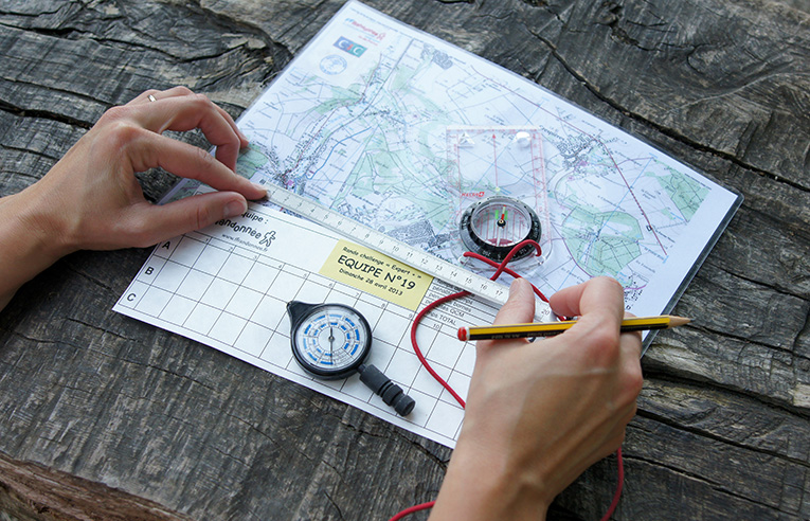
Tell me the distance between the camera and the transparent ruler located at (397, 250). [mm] In camera coordinates, the transparent ruler located at (397, 250) has a depth of 491 mm.
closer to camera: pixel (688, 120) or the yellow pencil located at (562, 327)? In the depth comparison of pixel (688, 120) and the yellow pencil located at (562, 327), the closer one is the yellow pencil located at (562, 327).
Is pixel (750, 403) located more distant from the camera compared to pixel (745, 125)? No
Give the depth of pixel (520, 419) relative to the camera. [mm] By my estimate, pixel (520, 419) is 363 mm from the camera.
